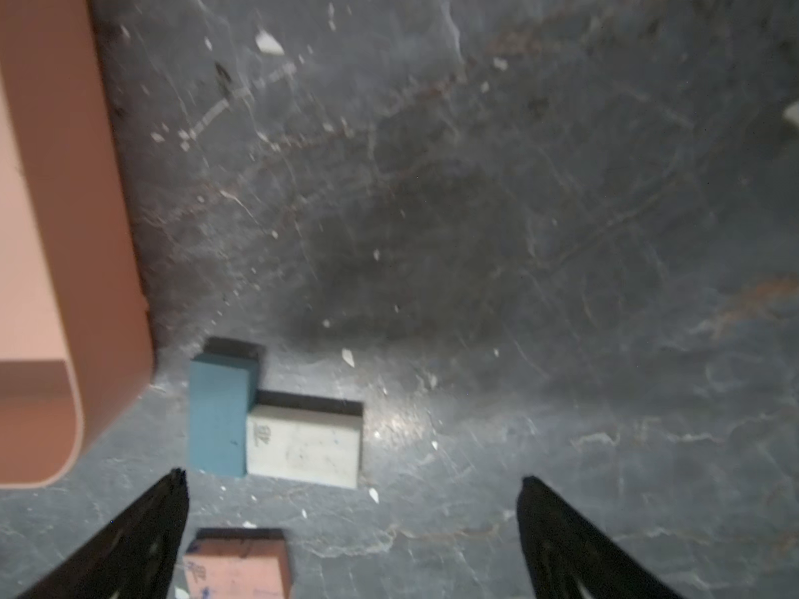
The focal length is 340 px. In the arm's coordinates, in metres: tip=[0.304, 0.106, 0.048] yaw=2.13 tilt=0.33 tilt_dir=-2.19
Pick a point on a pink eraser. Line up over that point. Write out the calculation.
Pink eraser: pixel (238, 568)
Going straight down, the gripper lands at: (372, 417)
Gap right in the image ≈ -0.057 m
Gap up in the image ≈ -0.065 m
Image right, in the arm's axes = (cos(yaw), sin(yaw)) = (cos(2.13), sin(2.13)) = (-0.531, 0.848)
Image up, in the arm's axes = (-sin(yaw), cos(yaw)) = (-0.848, -0.531)
Move = gap right × image right + gap up × image up = -0.057 × (-0.531, 0.848) + (-0.065) × (-0.848, -0.531) = (0.085, -0.014) m
New position = tip + move = (0.304, 0.106) + (0.085, -0.014) = (0.389, 0.092) m
Length of the move = √(0.085² + (-0.014)²) = 0.086 m
Already lined up (within 0.02 m)? 0.086 ≥ 0.02, so no
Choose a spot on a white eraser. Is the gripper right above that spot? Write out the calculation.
White eraser: pixel (301, 444)
Going straight down, the gripper lands at: (372, 417)
Gap right in the image ≈ -0.027 m
Gap up in the image ≈ -0.007 m
Image right, in the arm's axes = (cos(yaw), sin(yaw)) = (cos(2.13), sin(2.13)) = (-0.531, 0.848)
Image up, in the arm's axes = (-sin(yaw), cos(yaw)) = (-0.848, -0.531)
Move = gap right × image right + gap up × image up = -0.027 × (-0.531, 0.848) + (-0.007) × (-0.848, -0.531) = (0.020, -0.019) m
New position = tip + move = (0.304, 0.106) + (0.020, -0.019) = (0.324, 0.087) m
Length of the move = √(0.020² + (-0.019)²) = 0.028 m
Lined up (within 0.02 m)? 0.028 ≥ 0.02, so no
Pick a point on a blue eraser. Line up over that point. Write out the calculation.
Blue eraser: pixel (221, 375)
Going straight down, the gripper lands at: (372, 417)
Gap right in the image ≈ -0.057 m
Gap up in the image ≈ 0.018 m
Image right, in the arm's axes = (cos(yaw), sin(yaw)) = (cos(2.13), sin(2.13)) = (-0.531, 0.848)
Image up, in the arm's axes = (-sin(yaw), cos(yaw)) = (-0.848, -0.531)
Move = gap right × image right + gap up × image up = -0.057 × (-0.531, 0.848) + 0.018 × (-0.848, -0.531) = (0.015, -0.058) m
New position = tip + move = (0.304, 0.106) + (0.015, -0.058) = (0.319, 0.048) m
Length of the move = √(0.015² + (-0.058)²) = 0.060 m
Already lined up (within 0.02 m)? 0.060 ≥ 0.02, so no
